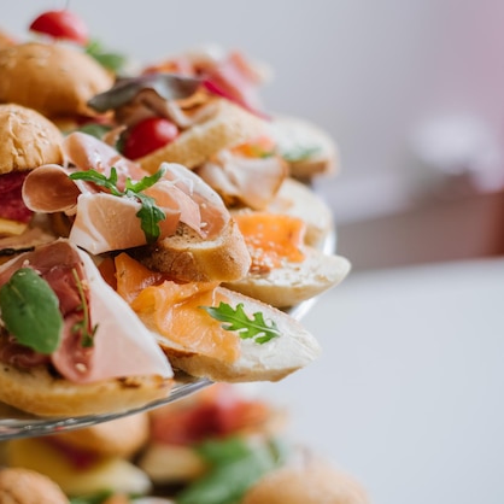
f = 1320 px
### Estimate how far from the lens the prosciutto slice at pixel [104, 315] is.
approximately 46.3 cm

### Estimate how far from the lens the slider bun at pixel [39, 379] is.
approximately 45.6 cm

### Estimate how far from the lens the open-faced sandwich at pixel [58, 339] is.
approximately 45.2 cm

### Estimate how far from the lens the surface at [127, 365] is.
approximately 45.2 cm

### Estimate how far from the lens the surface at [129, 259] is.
approximately 49.8 cm

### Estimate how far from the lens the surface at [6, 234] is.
approximately 53.4 cm

